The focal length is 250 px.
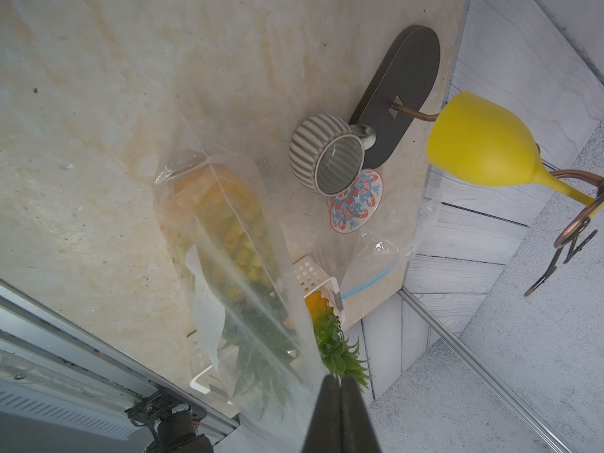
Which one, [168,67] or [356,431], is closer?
[356,431]

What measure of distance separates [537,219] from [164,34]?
0.656 meters

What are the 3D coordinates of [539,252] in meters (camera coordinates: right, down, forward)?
(0.512, 0.051, 0.485)

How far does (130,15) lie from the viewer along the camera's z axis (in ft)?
0.807

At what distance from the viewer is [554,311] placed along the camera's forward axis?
0.499m

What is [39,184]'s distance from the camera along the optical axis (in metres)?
0.275

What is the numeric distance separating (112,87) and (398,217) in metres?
0.581

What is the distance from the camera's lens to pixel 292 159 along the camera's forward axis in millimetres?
363

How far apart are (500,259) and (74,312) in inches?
31.70

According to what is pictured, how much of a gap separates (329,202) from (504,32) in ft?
1.206

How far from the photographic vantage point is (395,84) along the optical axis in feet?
1.311

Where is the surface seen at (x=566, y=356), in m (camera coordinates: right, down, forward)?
(0.617, 0.282, 0.504)

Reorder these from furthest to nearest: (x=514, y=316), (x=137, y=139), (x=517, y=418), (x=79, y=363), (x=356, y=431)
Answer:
(x=517, y=418) > (x=514, y=316) > (x=79, y=363) > (x=137, y=139) > (x=356, y=431)

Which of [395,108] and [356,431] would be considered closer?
[356,431]

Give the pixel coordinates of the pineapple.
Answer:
(235,228)

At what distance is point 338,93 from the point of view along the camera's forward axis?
0.379 meters

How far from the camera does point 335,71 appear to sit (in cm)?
35.9

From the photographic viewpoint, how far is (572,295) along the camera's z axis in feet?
1.490
